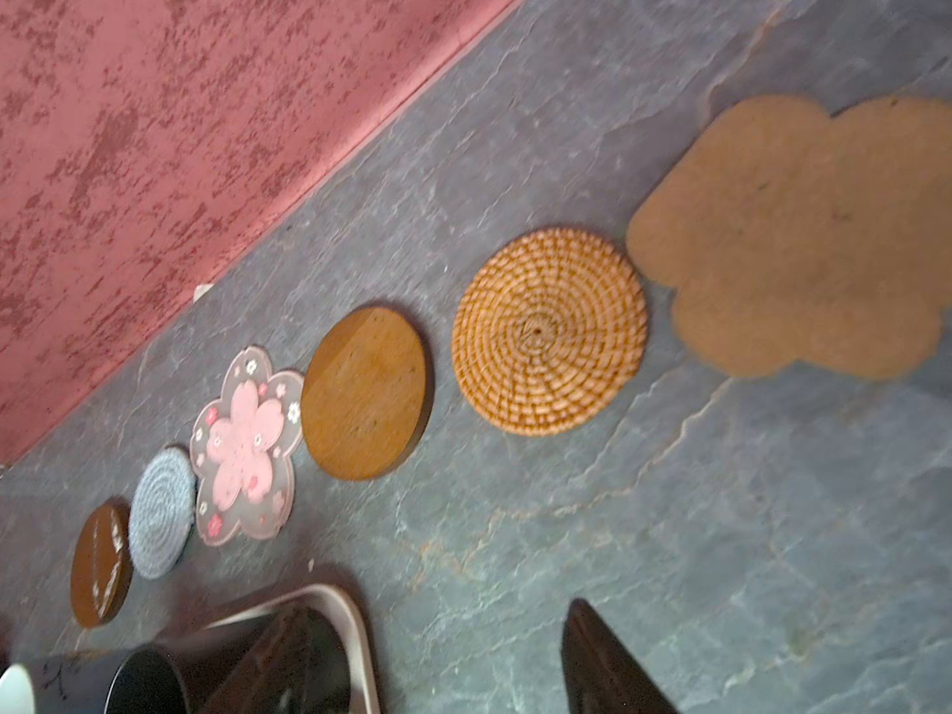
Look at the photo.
If the robot picked up the round brown wooden coaster at [366, 384], would it need to carry it left or right to reach the wicker disc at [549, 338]?
Right

Which way across the photo must the tan scalloped coaster at [818, 229] be dragged so that it reaches the wicker disc? Answer right or left.
Left

Look at the tan scalloped coaster at [818, 229]. Is the round brown wooden coaster at [366, 384] farther from the camera than that, or closer?
Farther

Relative to the tan scalloped coaster at [818, 229], is the round brown wooden coaster at [366, 384] up or down in the image?
Down

